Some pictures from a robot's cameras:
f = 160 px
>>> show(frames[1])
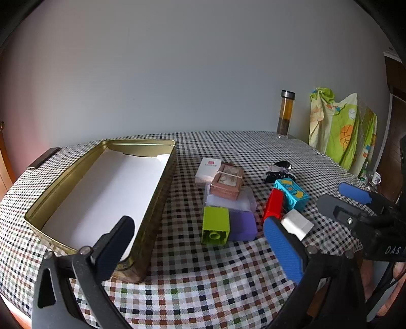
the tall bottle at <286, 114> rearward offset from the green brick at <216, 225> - 381 millimeters
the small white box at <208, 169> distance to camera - 281 millimeters
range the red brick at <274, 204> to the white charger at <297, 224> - 47 millimeters
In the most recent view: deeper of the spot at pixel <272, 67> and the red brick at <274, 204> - the spot at pixel <272, 67>
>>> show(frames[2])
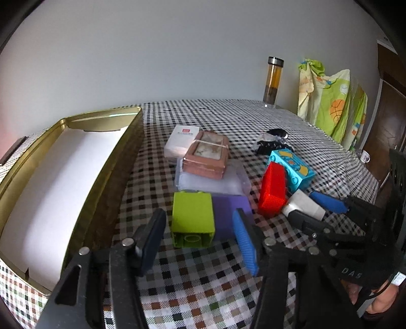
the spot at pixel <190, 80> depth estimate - 447 millimeters
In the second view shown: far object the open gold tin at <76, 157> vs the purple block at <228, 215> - the open gold tin
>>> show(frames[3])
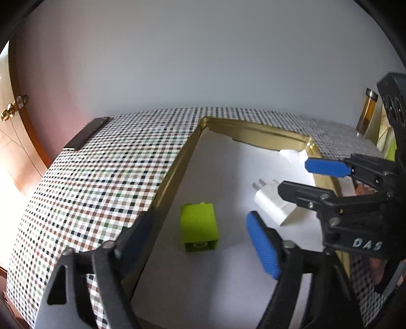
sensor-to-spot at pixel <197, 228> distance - 125 millimeters
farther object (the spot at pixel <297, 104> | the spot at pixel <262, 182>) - the spot at pixel <297, 104>
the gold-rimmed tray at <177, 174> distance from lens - 176 millimeters
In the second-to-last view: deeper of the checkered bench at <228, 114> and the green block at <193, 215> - the checkered bench
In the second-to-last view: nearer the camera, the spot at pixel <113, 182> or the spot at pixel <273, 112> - the spot at pixel <113, 182>
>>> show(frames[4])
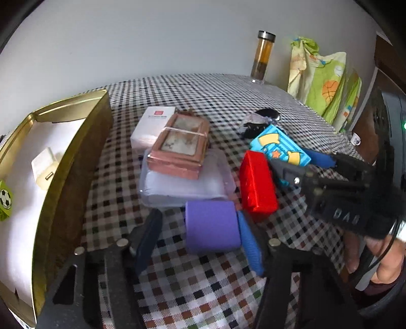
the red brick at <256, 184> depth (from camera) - 117 millimeters
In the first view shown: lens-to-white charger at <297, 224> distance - 176 millimeters
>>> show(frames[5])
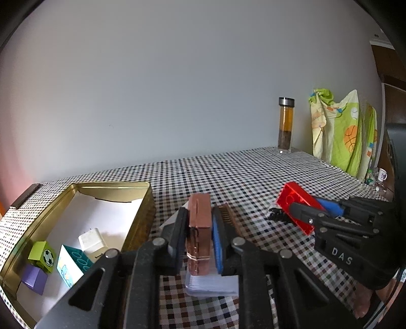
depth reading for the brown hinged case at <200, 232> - 99 millimeters
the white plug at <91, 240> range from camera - 156 millimeters
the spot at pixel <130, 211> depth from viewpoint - 249 millimeters
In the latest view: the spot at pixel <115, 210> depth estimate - 249 millimeters
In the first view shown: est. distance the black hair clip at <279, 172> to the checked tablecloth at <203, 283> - 251 millimeters
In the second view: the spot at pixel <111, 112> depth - 235 millimeters
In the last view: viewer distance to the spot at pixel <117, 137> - 422 millimeters
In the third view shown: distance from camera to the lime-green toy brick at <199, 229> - 124 millimeters
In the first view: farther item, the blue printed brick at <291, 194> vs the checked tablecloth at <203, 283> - the blue printed brick
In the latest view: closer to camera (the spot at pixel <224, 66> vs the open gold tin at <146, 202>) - the open gold tin at <146, 202>
